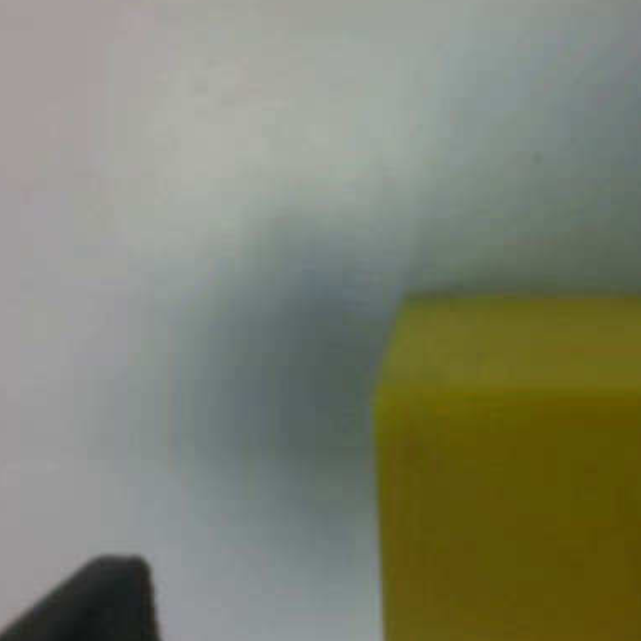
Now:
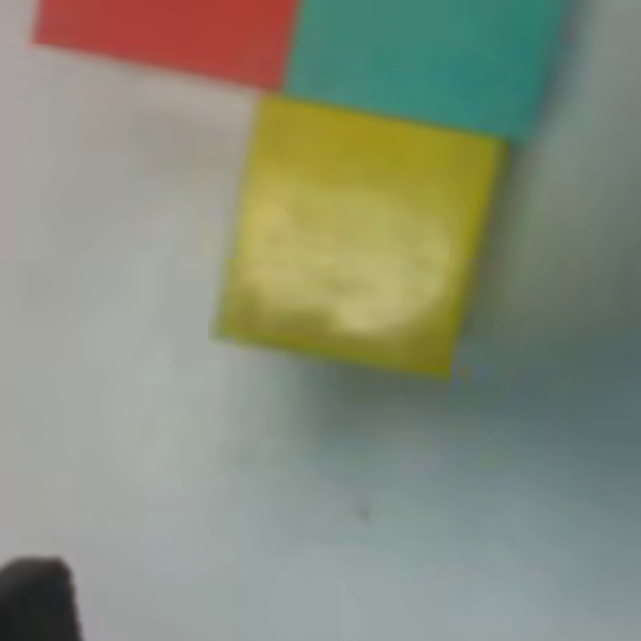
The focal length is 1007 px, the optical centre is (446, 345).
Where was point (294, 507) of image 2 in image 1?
out of view
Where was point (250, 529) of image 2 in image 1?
out of view
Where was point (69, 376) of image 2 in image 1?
out of view
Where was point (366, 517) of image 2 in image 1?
out of view
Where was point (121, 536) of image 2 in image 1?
out of view
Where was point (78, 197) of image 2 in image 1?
out of view
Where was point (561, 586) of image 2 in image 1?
out of view
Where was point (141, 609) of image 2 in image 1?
out of view
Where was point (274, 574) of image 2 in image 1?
out of view
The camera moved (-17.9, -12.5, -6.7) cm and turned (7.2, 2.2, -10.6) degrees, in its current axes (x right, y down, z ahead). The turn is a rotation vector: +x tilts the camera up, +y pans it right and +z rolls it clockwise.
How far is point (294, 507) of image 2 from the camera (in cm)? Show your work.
Same point in image 1: out of view, so can't triangulate
Estimated depth ≈ 21.9 cm
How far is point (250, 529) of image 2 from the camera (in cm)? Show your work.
Same point in image 1: out of view, so can't triangulate
Estimated depth ≈ 22.1 cm
